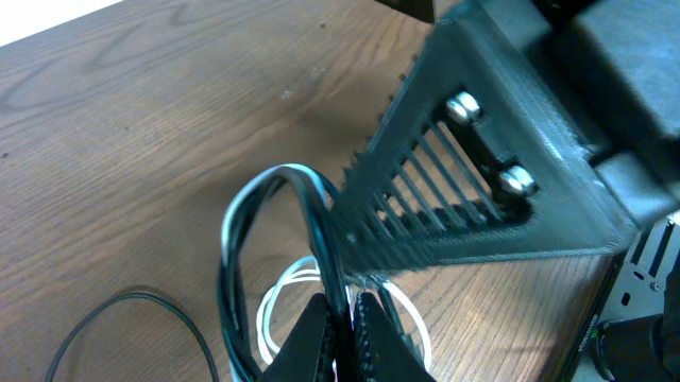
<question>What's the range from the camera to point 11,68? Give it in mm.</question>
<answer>426 mm</answer>
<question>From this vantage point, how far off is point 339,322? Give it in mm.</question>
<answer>85 mm</answer>
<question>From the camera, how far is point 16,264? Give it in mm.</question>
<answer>314 mm</answer>
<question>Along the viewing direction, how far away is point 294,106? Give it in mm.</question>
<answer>448 mm</answer>
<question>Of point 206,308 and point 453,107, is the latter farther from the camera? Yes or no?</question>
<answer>No</answer>
